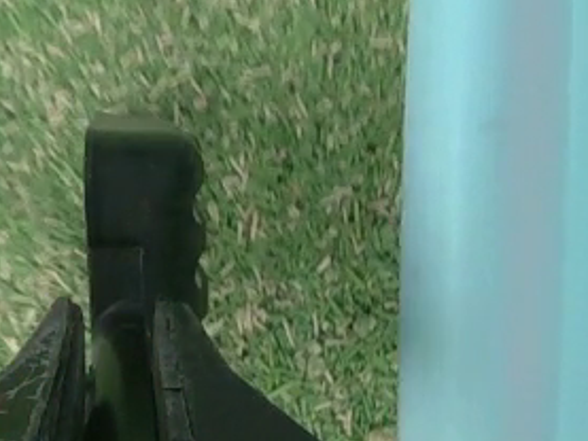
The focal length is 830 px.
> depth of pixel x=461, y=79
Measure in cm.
14 centimeters.
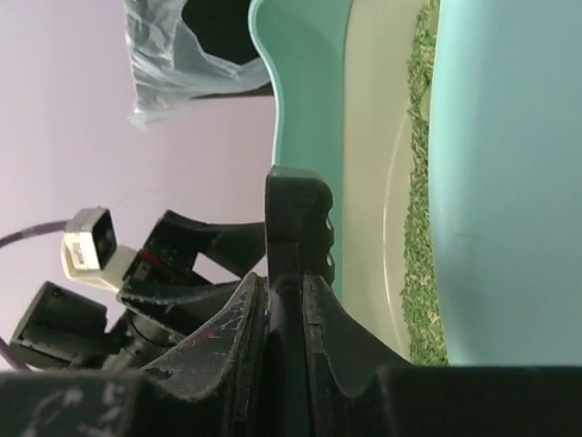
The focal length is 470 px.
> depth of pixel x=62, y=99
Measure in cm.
78 centimeters.
